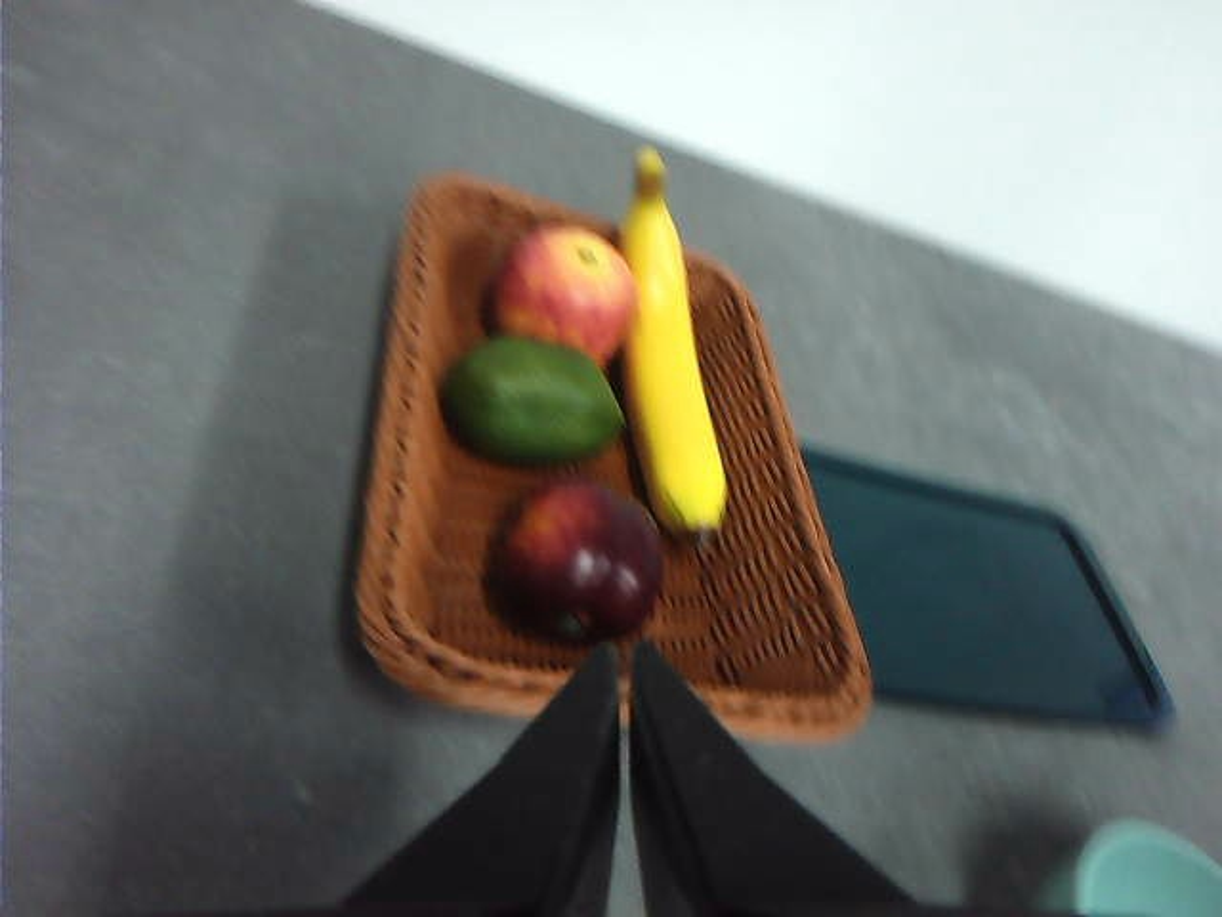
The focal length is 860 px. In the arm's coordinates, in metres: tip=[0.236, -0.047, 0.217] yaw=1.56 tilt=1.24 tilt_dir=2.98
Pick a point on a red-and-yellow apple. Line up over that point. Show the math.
Red-and-yellow apple: pixel (564, 291)
Spot straight below the gripper: below the image
Offset right in the image ≈ 0.015 m
Offset up in the image ≈ 0.280 m
Image right, in the arm's axes = (cos(yaw), sin(yaw)) = (cos(1.56), sin(1.56)) = (0.011, 1.000)
Image up, in the arm's axes = (-sin(yaw), cos(yaw)) = (-1.000, 0.011)
Move = offset right · image right + offset up · image up = 0.015 · (0.011, 1.000) + 0.280 · (-1.000, 0.011) = (-0.280, 0.018) m
Goal = tip + move = (0.236, -0.047) + (-0.280, 0.018) = (-0.044, -0.029) m
Distance to move = √((-0.280)² + 0.018²) = 0.281 m
Lined up to begin with (within 0.02 m)? 0.281 ≥ 0.02, so no
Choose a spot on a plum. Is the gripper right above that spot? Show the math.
Plum: pixel (579, 560)
Spot straight below the gripper: below the image
Offset right in the image ≈ 0.036 m
Offset up in the image ≈ 0.140 m
Image right, in the arm's axes = (cos(yaw), sin(yaw)) = (cos(1.56), sin(1.56)) = (0.011, 1.000)
Image up, in the arm's axes = (-sin(yaw), cos(yaw)) = (-1.000, 0.011)
Move = offset right · image right + offset up · image up = 0.036 · (0.011, 1.000) + 0.140 · (-1.000, 0.011) = (-0.140, 0.038) m
Goal = tip + move = (0.236, -0.047) + (-0.140, 0.038) = (0.096, -0.009) m
Distance to move = √((-0.140)² + 0.038²) = 0.145 m
Lined up (within 0.02 m)? 0.145 ≥ 0.02, so no
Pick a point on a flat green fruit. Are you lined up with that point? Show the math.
Flat green fruit: pixel (535, 402)
Spot straight below the gripper: below the image
Offset right in the image ≈ 0.013 m
Offset up in the image ≈ 0.219 m
Image right, in the arm's axes = (cos(yaw), sin(yaw)) = (cos(1.56), sin(1.56)) = (0.011, 1.000)
Image up, in the arm's axes = (-sin(yaw), cos(yaw)) = (-1.000, 0.011)
Move = offset right · image right + offset up · image up = 0.013 · (0.011, 1.000) + 0.219 · (-1.000, 0.011) = (-0.219, 0.015) m
Goal = tip + move = (0.236, -0.047) + (-0.219, 0.015) = (0.017, -0.032) m
Distance to move = √((-0.219)² + 0.015²) = 0.220 m
Lined up (within 0.02 m)? 0.220 ≥ 0.02, so no
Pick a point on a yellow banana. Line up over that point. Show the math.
Yellow banana: pixel (669, 356)
Spot straight below the gripper: below the image
Offset right in the image ≈ 0.076 m
Offset up in the image ≈ 0.284 m
Image right, in the arm's axes = (cos(yaw), sin(yaw)) = (cos(1.56), sin(1.56)) = (0.011, 1.000)
Image up, in the arm's axes = (-sin(yaw), cos(yaw)) = (-1.000, 0.011)
Move = offset right · image right + offset up · image up = 0.076 · (0.011, 1.000) + 0.284 · (-1.000, 0.011) = (-0.283, 0.079) m
Goal = tip + move = (0.236, -0.047) + (-0.283, 0.079) = (-0.047, 0.032) m
Distance to move = √((-0.283)² + 0.079²) = 0.294 m
Lined up to begin with (within 0.02 m)? 0.294 ≥ 0.02, so no
